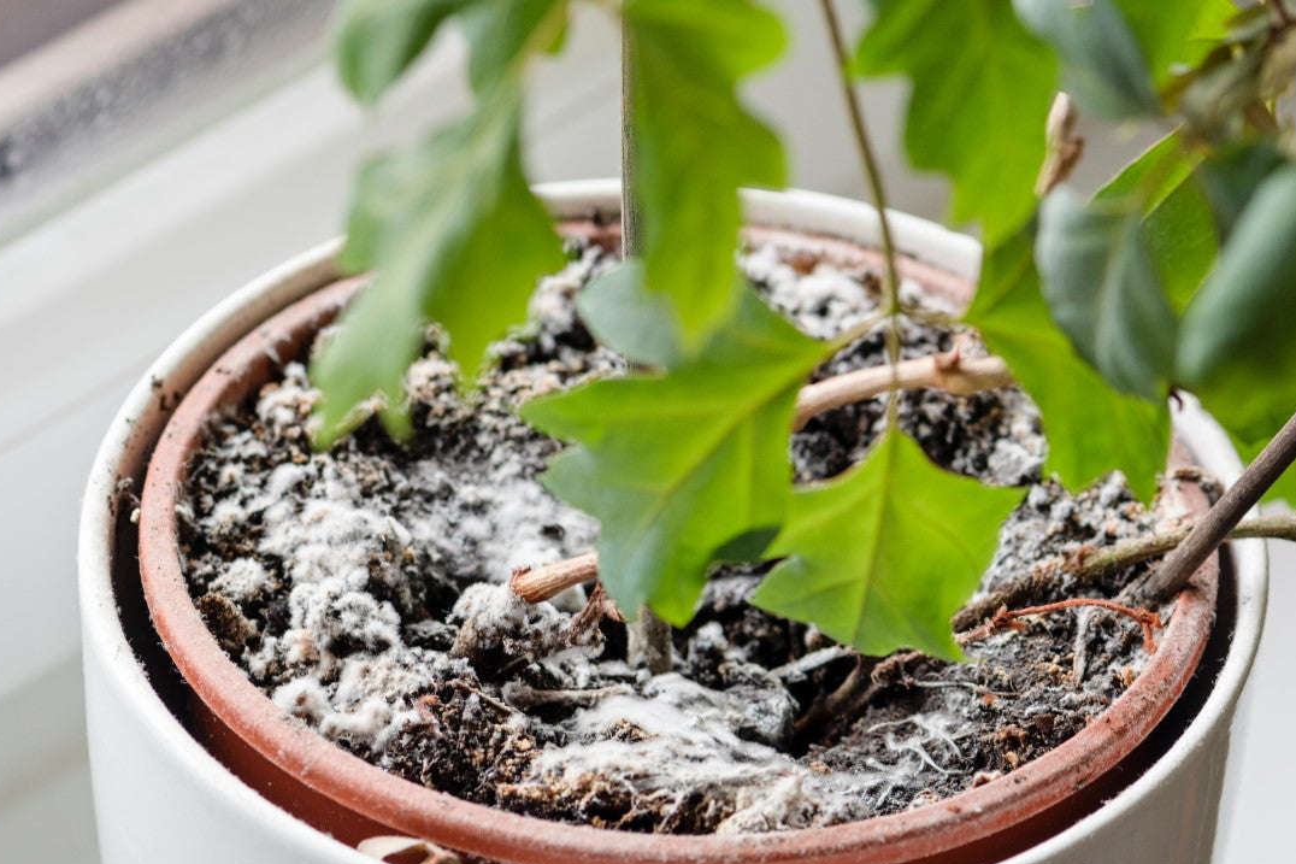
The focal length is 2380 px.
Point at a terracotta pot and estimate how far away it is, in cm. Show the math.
Pixel: (584, 847)
Edge pixels: (155, 621), (1089, 810)
Span in the image = sqrt((1089 - 155)**2 + (810 - 621)**2) = 953 px
Physical span ~ 11.2 cm
Distance = focal length * physical span / span in the image = 2380 * 11.2 / 953 = 28.0 cm
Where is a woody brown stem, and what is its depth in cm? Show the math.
Pixel: (903, 380)
Edge pixels: (795, 398), (1008, 365)
Span in the image = sqrt((1008 - 795)**2 + (398 - 365)**2) = 216 px
Physical span ~ 2.7 cm
Distance = focal length * physical span / span in the image = 2380 * 2.7 / 216 = 29.8 cm
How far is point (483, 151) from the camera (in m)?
0.225
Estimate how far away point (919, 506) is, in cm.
27.5
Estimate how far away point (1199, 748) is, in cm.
28.2
